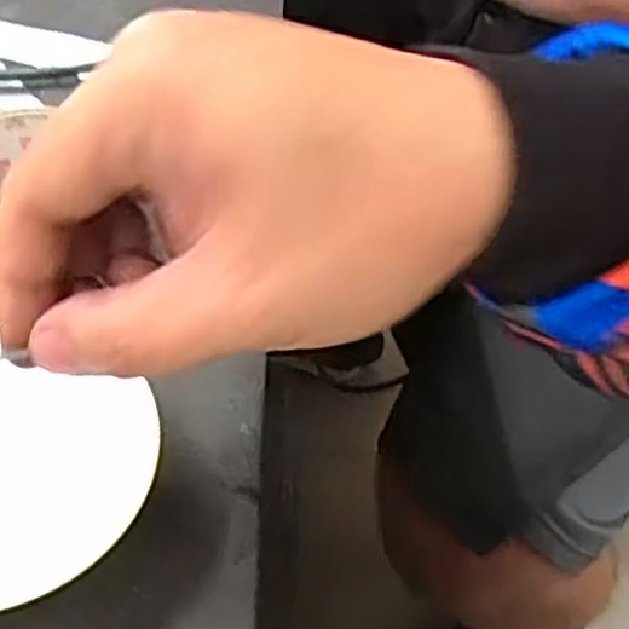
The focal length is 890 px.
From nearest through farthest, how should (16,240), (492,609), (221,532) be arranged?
(16,240) < (221,532) < (492,609)

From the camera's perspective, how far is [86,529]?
24.6cm

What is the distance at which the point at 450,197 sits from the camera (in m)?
0.185

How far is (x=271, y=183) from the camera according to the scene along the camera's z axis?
0.588ft

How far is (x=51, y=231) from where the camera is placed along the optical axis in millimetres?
203

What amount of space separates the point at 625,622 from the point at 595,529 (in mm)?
558

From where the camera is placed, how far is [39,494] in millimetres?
254

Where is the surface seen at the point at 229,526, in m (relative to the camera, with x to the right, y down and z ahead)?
(-0.028, 0.068, 0.280)

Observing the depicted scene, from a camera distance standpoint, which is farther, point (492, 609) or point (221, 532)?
point (492, 609)

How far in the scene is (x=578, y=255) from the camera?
221mm

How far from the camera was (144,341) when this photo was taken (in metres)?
0.194

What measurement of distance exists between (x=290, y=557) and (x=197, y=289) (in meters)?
0.813

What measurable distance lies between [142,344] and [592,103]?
11.7 centimetres

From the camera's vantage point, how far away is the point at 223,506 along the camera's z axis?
0.284 m

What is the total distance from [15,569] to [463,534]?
0.345 metres

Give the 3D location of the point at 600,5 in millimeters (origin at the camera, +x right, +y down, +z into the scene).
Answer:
(142, -154, 476)

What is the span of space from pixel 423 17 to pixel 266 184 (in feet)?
2.125

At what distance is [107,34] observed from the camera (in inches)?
18.66

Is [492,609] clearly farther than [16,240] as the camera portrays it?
Yes

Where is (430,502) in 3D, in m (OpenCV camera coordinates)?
(0.068, 0.112, 0.531)

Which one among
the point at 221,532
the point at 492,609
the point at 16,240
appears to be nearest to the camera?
the point at 16,240
